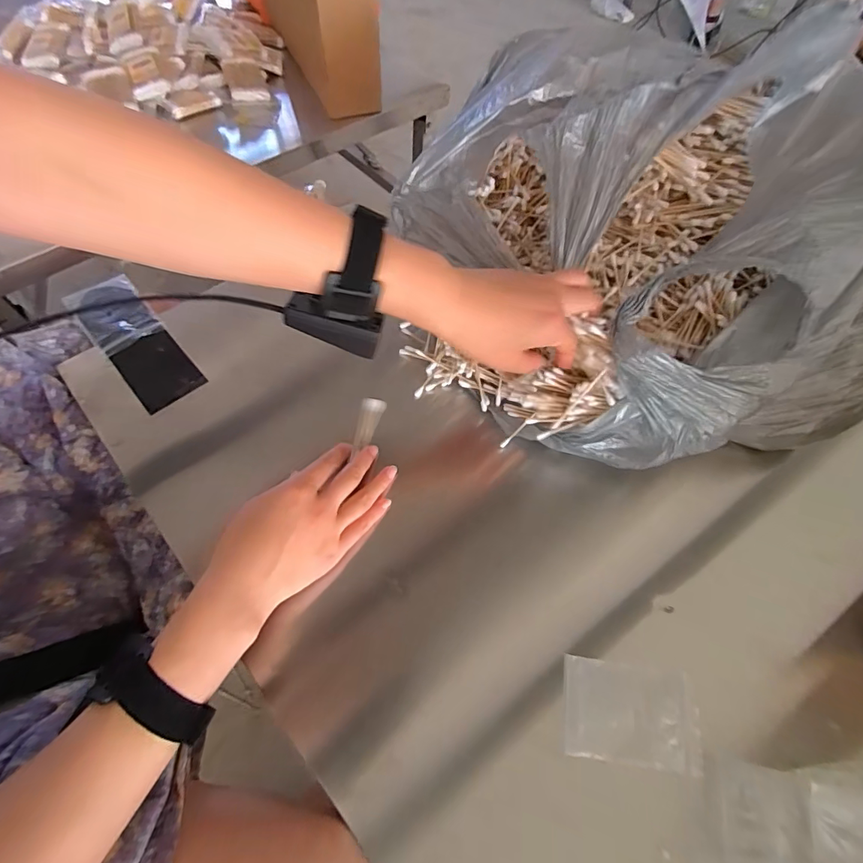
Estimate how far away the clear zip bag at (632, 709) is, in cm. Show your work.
Edges: (564, 706), (699, 729)
Physical size ≈ 10.1 cm
Size in the image = √((699 − 564)² + (729 − 706)²) = 137 px
Focal length ≈ 460 px
Distance from the camera = focal length × physical size / size in the image = 460 × 10.1 / 137 = 33.9 cm
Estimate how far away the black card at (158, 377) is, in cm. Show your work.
Edges: (137, 339), (180, 399)
Physical size ≈ 7.3 cm
Size in the image = √((180 − 137)² + (399 − 339)²) = 74 px
Distance from the camera = focal length × physical size / size in the image = 460 × 7.3 / 74 = 45.4 cm
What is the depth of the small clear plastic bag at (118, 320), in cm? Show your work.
Edges: (73, 322), (136, 289)
Physical size ≈ 7.4 cm
Size in the image = √((136 − 73)² + (322 − 289)²) = 71 px
Distance from the camera = focal length × physical size / size in the image = 460 × 7.4 / 71 = 47.9 cm
